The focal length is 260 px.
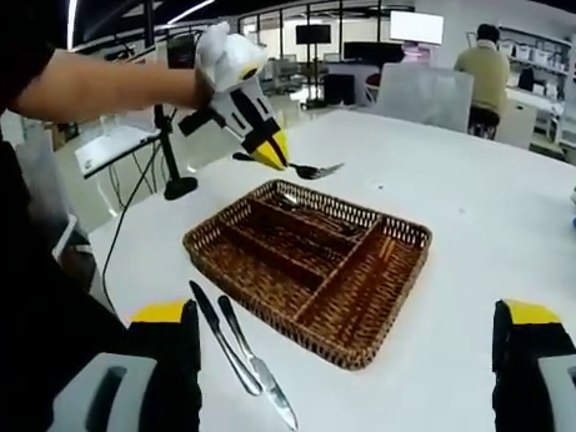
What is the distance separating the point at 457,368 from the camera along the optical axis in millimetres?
239

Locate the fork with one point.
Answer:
(315, 170)

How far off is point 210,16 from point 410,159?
7.070 meters

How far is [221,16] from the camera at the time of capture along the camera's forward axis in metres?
5.262

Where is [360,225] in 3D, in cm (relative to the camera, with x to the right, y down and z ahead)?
(13.1, 1.8, 47.0)

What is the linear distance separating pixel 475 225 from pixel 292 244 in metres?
0.382

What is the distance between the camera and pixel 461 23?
2.982 m

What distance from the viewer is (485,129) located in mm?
1736

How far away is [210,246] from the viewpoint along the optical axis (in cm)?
48.6

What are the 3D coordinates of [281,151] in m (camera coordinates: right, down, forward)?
(-0.010, -0.087, 0.353)

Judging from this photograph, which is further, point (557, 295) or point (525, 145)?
point (525, 145)

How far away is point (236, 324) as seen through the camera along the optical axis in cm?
35.0

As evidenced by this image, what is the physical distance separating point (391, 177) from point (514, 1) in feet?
16.689

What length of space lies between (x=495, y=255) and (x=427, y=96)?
87.3 centimetres

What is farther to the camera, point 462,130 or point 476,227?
point 462,130

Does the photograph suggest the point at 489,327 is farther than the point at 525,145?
No

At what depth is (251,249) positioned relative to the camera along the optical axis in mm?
446

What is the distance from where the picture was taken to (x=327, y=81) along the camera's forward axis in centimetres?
425.9
